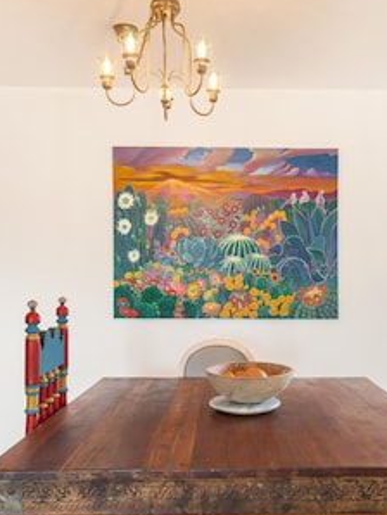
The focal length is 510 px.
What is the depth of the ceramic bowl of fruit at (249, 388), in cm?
172.6
